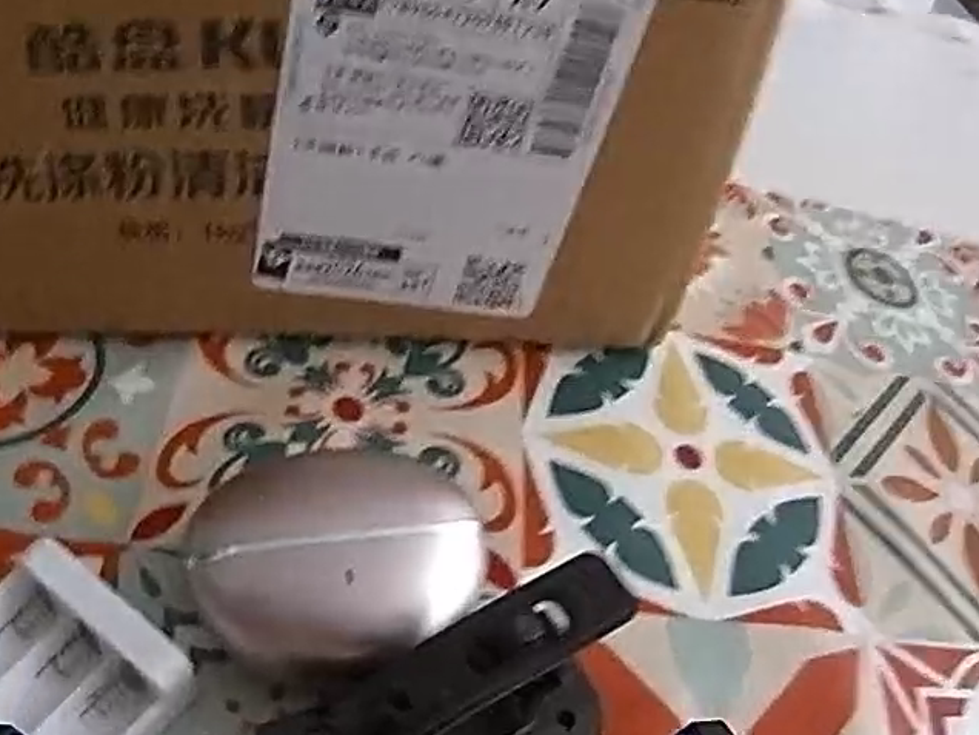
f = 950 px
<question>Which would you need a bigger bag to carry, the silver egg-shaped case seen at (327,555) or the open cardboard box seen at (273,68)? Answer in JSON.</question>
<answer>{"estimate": "the open cardboard box"}</answer>
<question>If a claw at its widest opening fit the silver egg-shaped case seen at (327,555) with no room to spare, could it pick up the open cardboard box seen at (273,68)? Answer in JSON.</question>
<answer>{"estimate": "no"}</answer>
